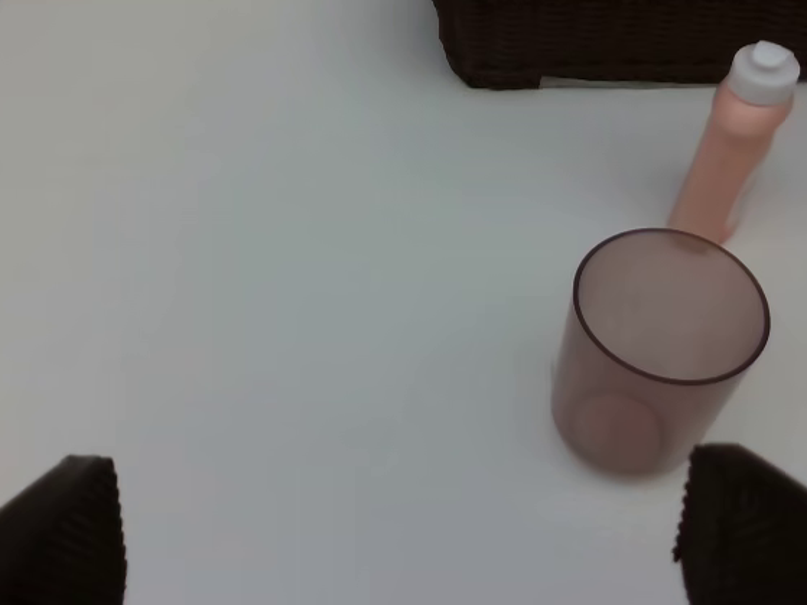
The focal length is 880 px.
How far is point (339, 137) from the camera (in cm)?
52.7
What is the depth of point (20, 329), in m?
0.444
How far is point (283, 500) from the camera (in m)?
0.380
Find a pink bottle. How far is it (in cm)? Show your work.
Location: (731, 150)
Edges: (705, 127), (765, 155)
Span in pixels = √((765 - 705)² + (155 - 127)²) = 66 px
Physical span ≈ 3.0 cm
Depth = focal length · physical span / span in pixels = 880 · 3.0 / 66 = 40.0 cm
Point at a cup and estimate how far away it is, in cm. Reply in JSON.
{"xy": [659, 347], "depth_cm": 38.8}
